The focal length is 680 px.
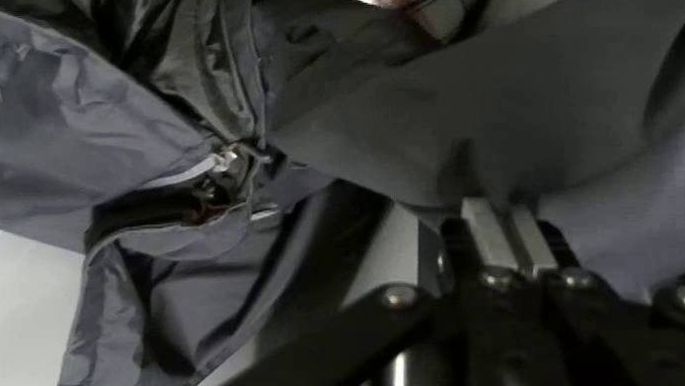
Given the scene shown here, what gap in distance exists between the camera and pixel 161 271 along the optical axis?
1.982 ft

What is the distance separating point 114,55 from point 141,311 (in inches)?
7.95

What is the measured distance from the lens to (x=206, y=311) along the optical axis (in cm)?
63.5

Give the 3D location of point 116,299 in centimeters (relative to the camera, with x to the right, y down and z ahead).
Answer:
(-16.7, 7.8, 51.5)

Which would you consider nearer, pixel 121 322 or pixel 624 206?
pixel 624 206

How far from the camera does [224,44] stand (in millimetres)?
440

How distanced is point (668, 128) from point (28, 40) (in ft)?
1.328

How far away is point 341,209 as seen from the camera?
586mm

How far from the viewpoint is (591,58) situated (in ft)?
0.539

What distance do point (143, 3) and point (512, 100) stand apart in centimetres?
33.8

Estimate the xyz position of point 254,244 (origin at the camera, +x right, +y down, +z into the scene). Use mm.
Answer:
(-77, 45, 606)

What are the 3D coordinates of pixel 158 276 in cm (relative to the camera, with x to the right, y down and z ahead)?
(-16.1, 7.3, 60.7)

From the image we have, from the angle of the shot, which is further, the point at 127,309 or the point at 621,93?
the point at 127,309

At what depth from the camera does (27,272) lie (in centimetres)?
72.3

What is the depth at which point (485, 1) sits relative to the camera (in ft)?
1.648

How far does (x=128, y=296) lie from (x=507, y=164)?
417 mm

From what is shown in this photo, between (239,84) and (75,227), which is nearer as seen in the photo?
(239,84)

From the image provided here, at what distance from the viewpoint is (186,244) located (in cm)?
53.4

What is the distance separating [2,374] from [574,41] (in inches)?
25.12

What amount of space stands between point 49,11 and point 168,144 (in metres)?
0.112

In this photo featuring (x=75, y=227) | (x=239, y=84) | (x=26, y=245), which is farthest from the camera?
(x=26, y=245)

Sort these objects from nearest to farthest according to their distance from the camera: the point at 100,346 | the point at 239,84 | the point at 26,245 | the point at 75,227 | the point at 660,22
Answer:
the point at 660,22 < the point at 239,84 < the point at 100,346 < the point at 75,227 < the point at 26,245

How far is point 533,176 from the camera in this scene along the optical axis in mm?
169
